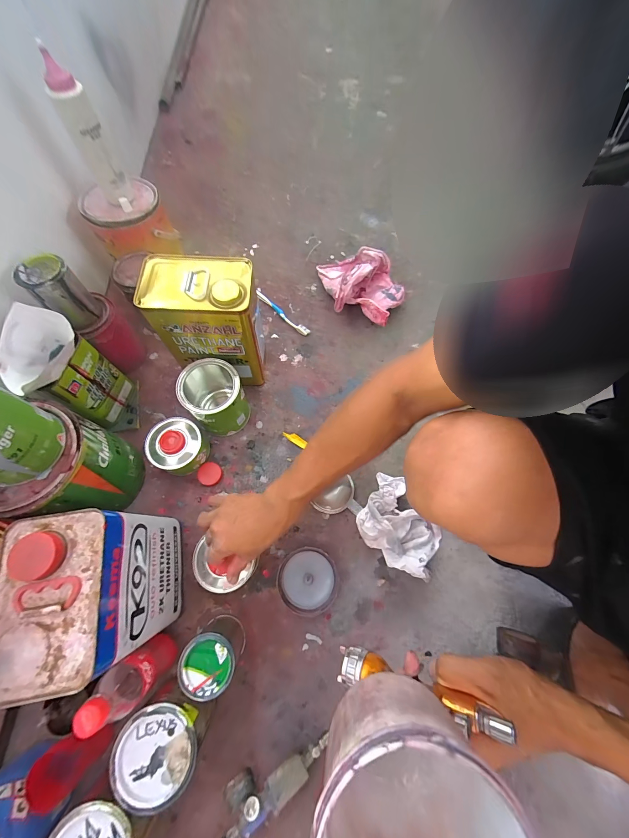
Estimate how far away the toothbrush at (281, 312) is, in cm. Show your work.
Edge pixels: (256, 292), (308, 335)
True span across the view ≈ 16.9 cm
Span in the image = √((308 - 256)² + (335 - 292)²) = 67 px
Focal length ≈ 300 px
Depth = focal length · true span / span in the image = 300 · 16.9 / 67 = 75.7 cm
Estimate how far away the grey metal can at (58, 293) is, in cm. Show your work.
Edge pixels: (24, 260), (98, 323)
True span across the view ≈ 16.7 cm
Span in the image = √((98 - 24)² + (323 - 260)²) = 97 px
Depth = focal length · true span / span in the image = 300 · 16.7 / 97 = 51.6 cm
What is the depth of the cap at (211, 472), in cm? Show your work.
Edge pixels: (196, 474), (222, 474)
True span across the view ≈ 5.2 cm
Span in the image = 222 - 196 = 26 px
Depth = focal length · true span / span in the image = 300 · 5.2 / 26 = 60.0 cm
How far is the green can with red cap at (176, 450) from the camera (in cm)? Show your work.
Edge pixels: (143, 446), (209, 446)
True span across the view ≈ 12.9 cm
Span in the image = 209 - 143 = 66 px
Depth = focal length · true span / span in the image = 300 · 12.9 / 66 = 58.6 cm
